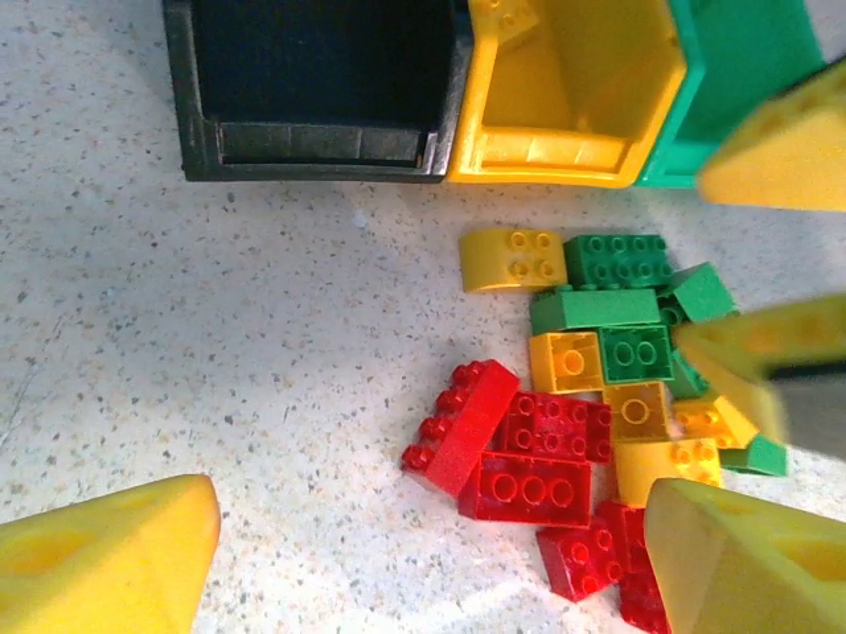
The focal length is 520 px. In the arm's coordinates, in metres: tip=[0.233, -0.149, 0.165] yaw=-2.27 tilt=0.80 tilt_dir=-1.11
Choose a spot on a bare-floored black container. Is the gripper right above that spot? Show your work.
Bare-floored black container: at (295, 89)
Going straight down, the gripper lands at: (301, 468)
Error right in the picture ≈ -0.016 m
Error up in the picture ≈ 0.190 m
Picture right, in the arm's axes = (cos(yaw), sin(yaw)) = (cos(-2.27), sin(-2.27)) = (-0.644, -0.765)
Picture up, in the arm's axes = (-sin(yaw), cos(yaw)) = (0.765, -0.644)
Move = error right × picture right + error up × picture up = -0.016 × (-0.644, -0.765) + 0.190 × (0.765, -0.644) = (0.156, -0.110) m
Goal = tip + move = (0.233, -0.149) + (0.156, -0.110) = (0.389, -0.259) m
Length of the move = √(0.156² + (-0.110)²) = 0.191 m
Lined up (within 0.02 m)? 0.191 ≥ 0.02, so no
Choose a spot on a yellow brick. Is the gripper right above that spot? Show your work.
Yellow brick: at (565, 357)
Going straight down, the gripper lands at: (301, 468)
Error right in the picture ≈ 0.131 m
Error up in the picture ≈ 0.057 m
Picture right, in the arm's axes = (cos(yaw), sin(yaw)) = (cos(-2.27), sin(-2.27)) = (-0.644, -0.765)
Picture up, in the arm's axes = (-sin(yaw), cos(yaw)) = (0.765, -0.644)
Move = error right × picture right + error up × picture up = 0.131 × (-0.644, -0.765) + 0.057 × (0.765, -0.644) = (-0.041, -0.137) m
Goal = tip + move = (0.233, -0.149) + (-0.041, -0.137) = (0.192, -0.286) m
Length of the move = √((-0.041)² + (-0.137)²) = 0.143 m
Lined up (within 0.02 m)? 0.143 ≥ 0.02, so no
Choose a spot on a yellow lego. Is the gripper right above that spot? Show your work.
Yellow lego: at (500, 258)
Going straight down, the gripper lands at: (301, 468)
Error right in the picture ≈ 0.094 m
Error up in the picture ≈ 0.106 m
Picture right, in the arm's axes = (cos(yaw), sin(yaw)) = (cos(-2.27), sin(-2.27)) = (-0.644, -0.765)
Picture up, in the arm's axes = (-sin(yaw), cos(yaw)) = (0.765, -0.644)
Move = error right × picture right + error up × picture up = 0.094 × (-0.644, -0.765) + 0.106 × (0.765, -0.644) = (0.021, -0.140) m
Goal = tip + move = (0.233, -0.149) + (0.021, -0.140) = (0.254, -0.289) m
Length of the move = √(0.021² + (-0.140)²) = 0.142 m
Lined up (within 0.02 m)? 0.142 ≥ 0.02, so no
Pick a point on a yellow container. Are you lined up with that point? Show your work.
Yellow container: at (574, 82)
Going straight down, the gripper lands at: (301, 468)
Error right in the picture ≈ 0.153 m
Error up in the picture ≈ 0.234 m
Picture right, in the arm's axes = (cos(yaw), sin(yaw)) = (cos(-2.27), sin(-2.27)) = (-0.644, -0.765)
Picture up, in the arm's axes = (-sin(yaw), cos(yaw)) = (0.765, -0.644)
Move = error right × picture right + error up × picture up = 0.153 × (-0.644, -0.765) + 0.234 × (0.765, -0.644) = (0.080, -0.268) m
Goal = tip + move = (0.233, -0.149) + (0.080, -0.268) = (0.313, -0.417) m
Length of the move = √(0.080² + (-0.268)²) = 0.280 m
Lined up (within 0.02 m)? 0.280 ≥ 0.02, so no
